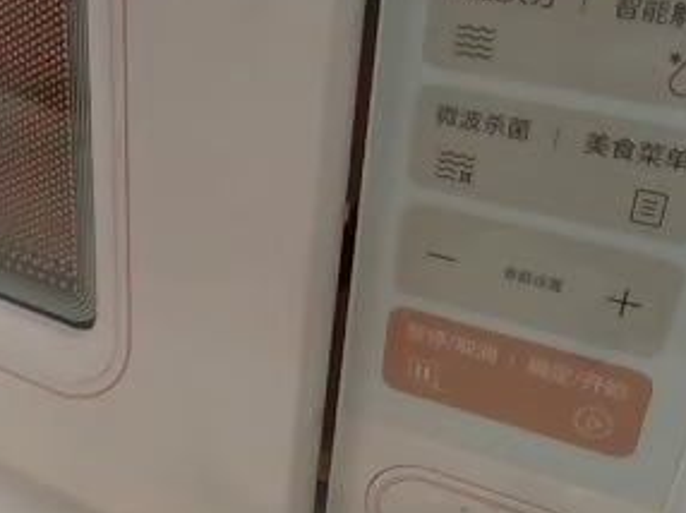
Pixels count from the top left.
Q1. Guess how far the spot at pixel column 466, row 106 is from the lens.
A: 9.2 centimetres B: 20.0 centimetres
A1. B

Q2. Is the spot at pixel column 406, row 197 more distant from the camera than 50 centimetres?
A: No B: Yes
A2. A

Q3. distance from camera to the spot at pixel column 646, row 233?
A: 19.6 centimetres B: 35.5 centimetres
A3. A

